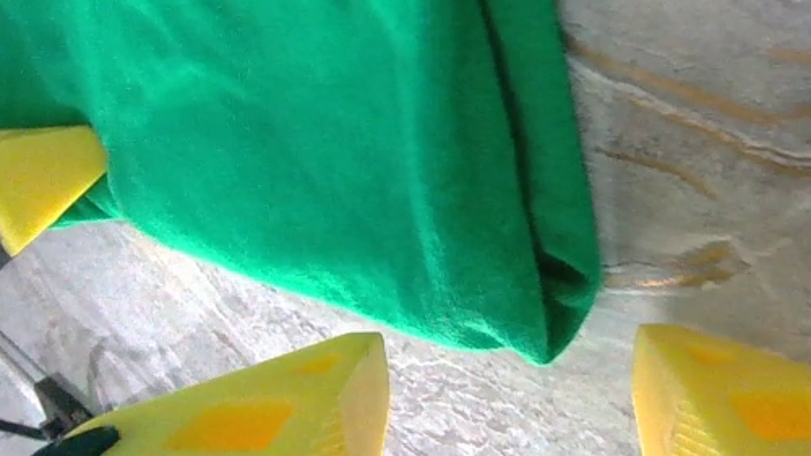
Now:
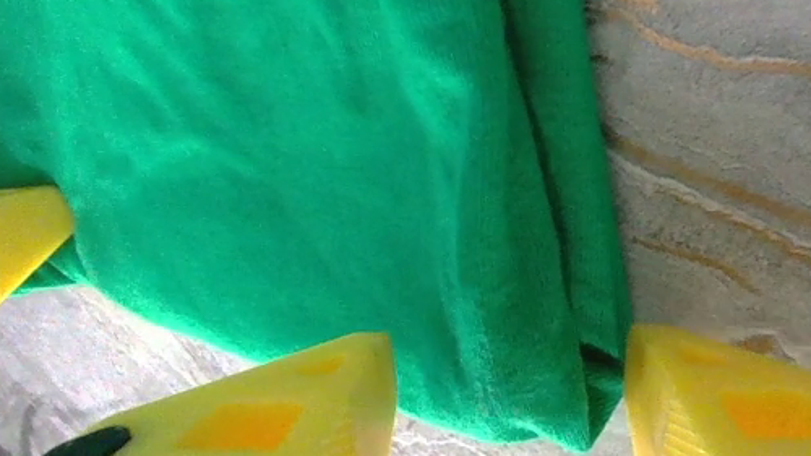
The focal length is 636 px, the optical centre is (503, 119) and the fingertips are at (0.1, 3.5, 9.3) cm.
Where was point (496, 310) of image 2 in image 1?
[445, 209]
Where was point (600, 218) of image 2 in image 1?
[557, 124]
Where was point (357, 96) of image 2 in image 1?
[332, 12]
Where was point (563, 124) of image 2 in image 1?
[518, 27]
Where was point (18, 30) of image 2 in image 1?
out of view
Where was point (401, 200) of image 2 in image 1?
[375, 114]
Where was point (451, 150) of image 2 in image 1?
[406, 52]
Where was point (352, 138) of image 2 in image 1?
[332, 56]
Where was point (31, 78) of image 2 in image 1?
[61, 21]
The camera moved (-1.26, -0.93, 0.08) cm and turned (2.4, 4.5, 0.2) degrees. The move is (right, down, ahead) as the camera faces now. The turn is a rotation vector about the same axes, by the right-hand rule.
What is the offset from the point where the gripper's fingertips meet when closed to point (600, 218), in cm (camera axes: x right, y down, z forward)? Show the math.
Same point in image 1: (557, 124)
Lens distortion: small
With the camera's turn undone = (557, 124) rotated by (-2.4, -4.5, -0.2) degrees = (507, 151)
Parallax in x = 507 − 600 = -93 px
Pixels from centre = 507 − 503 = 4 px
Depth = (focal length × move right − pixels from centre × move ahead) ÷ parallax = (636 × (-1.26) − 4 × 0.08) ÷ (-93) = (-801.36 − 0.32) ÷ (-93) = -801.68 ÷ (-93) = 8.6 cm
Right of the camera = (x − centre x) × depth ÷ focal length = (600 − 503) × 8.6 ÷ 636 = 1.3 cm
Down from the camera = (y − centre y) × depth ÷ focal length = (218 − 119) × 8.6 ÷ 636 = 1.3 cm
Offset = (right, down, depth) − fingertips = (1.3, 1.3, 8.6) − (0.1, 3.5, 9.3) = (1.2, -2.2, -0.7) cm
Would closing now pinch that exact spot? no
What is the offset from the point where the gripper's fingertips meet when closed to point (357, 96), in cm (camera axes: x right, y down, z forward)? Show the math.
Same point in image 1: (332, 12)
Lens distortion: small
With the camera's turn undone = (332, 12) rotated by (-2.4, -4.5, -0.2) degrees = (278, 38)
Parallax in x = 278 − 357 = -79 px
Pixels from centre = 278 − 503 = -225 px
Depth = (focal length × move right − pixels from centre × move ahead) ÷ parallax = (636 × (-1.26) − (-225) × 0.08) ÷ (-79) = (-801.36 − (-18)) ÷ (-79) = -783.36 ÷ (-79) = 9.9 cm
Right of the camera = (x − centre x) × depth ÷ focal length = (357 − 503) × 9.9 ÷ 636 = -2.3 cm
Down from the camera = (y − centre y) × depth ÷ focal length = (96 − 119) × 9.9 ÷ 636 = -0.4 cm
Offset = (right, down, depth) − fingertips = (-2.3, -0.4, 9.9) − (0.1, 3.5, 9.3) = (-2.4, -3.9, 0.6) cm
Would closing now pinch that exact spot? no
